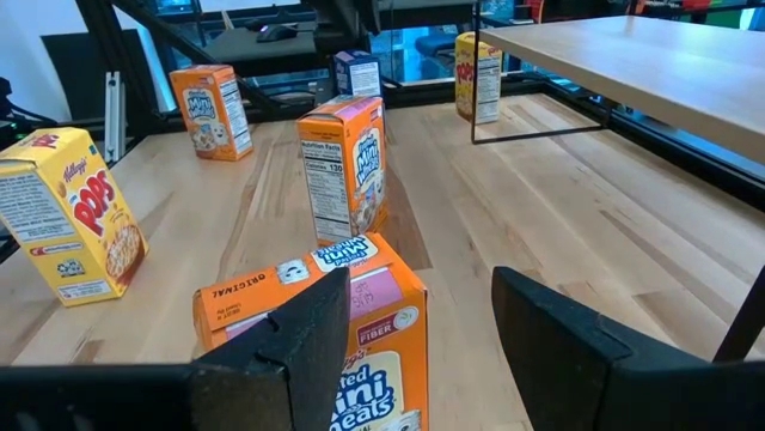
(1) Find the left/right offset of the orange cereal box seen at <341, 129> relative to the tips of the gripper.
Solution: 0.048 m left
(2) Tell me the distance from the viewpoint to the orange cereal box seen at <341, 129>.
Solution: 0.287 m
